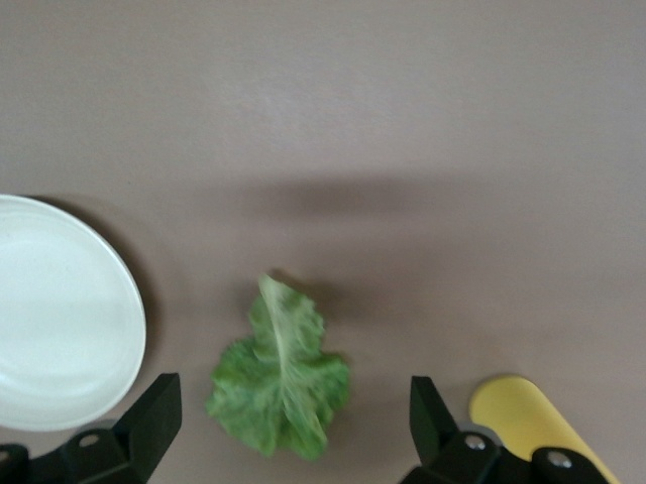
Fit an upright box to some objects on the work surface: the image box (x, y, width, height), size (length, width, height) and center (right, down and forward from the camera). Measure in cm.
1. green lettuce leaf: [206, 275, 143, 185]; [15.4, 11.1, 3.1]; [-3.0, 11.3, 32.5] cm

